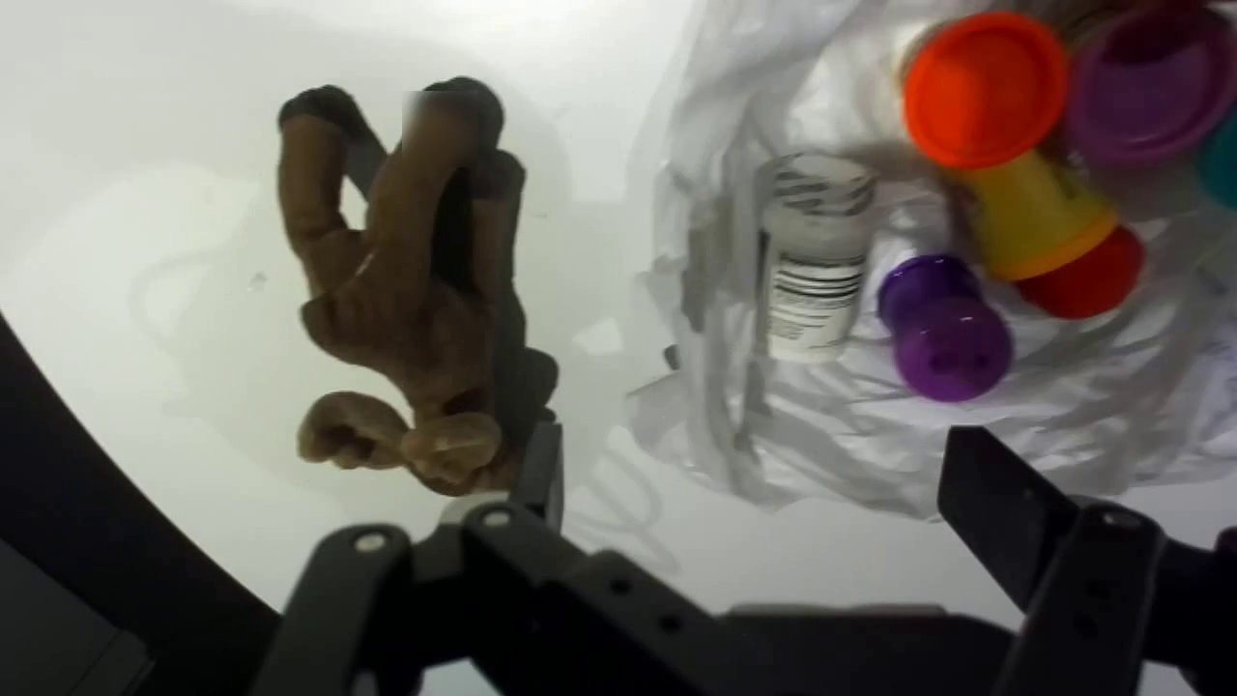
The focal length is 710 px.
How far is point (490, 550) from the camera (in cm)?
10.7
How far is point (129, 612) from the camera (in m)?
1.794
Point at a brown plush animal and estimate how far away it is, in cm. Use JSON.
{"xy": [397, 312], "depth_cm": 28.6}
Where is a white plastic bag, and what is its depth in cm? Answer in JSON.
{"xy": [1109, 407], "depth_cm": 31.4}
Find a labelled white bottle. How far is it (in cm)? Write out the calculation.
Position in the image: (818, 225)
Endpoints: (763, 255), (866, 260)
Size in the image = √((866 − 763)² + (260 − 255)²) = 103 px
Physical size ≈ 4.3 cm
Distance from the camera = focal length × physical size / size in the image = 710 × 4.3 / 103 = 29.6 cm
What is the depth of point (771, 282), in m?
0.296
